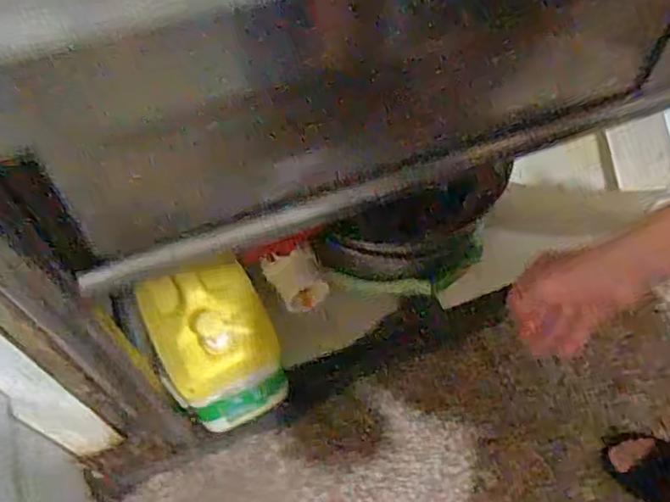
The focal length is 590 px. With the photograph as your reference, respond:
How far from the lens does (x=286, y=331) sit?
92.8 centimetres

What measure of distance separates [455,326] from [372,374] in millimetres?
158

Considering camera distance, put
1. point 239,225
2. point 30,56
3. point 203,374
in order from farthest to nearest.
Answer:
point 203,374 > point 239,225 > point 30,56

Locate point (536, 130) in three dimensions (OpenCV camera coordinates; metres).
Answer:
(0.181, -0.109, 0.527)

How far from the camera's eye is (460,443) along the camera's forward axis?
921mm

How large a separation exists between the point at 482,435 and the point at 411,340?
7.22 inches

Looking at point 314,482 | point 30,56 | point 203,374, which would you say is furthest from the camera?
point 314,482

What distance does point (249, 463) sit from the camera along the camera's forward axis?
900 mm

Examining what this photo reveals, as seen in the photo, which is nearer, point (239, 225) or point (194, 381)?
point (239, 225)

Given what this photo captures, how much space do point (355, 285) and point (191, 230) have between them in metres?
0.396

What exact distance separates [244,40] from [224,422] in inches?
22.43

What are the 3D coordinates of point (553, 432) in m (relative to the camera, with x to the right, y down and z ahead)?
(0.338, 0.281, 0.910)

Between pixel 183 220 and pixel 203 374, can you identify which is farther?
pixel 203 374

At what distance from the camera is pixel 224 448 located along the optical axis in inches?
35.11

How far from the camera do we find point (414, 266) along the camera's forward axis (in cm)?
82.3

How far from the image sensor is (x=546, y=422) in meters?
0.917

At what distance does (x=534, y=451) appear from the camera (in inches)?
35.60

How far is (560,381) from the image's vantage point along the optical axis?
3.053 feet

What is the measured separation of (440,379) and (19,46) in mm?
791

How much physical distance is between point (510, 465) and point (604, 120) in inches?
22.56

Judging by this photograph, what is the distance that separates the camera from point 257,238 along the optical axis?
493 mm

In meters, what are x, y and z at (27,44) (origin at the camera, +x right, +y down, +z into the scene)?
(-0.169, -0.113, 0.322)

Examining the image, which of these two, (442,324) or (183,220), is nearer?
(183,220)
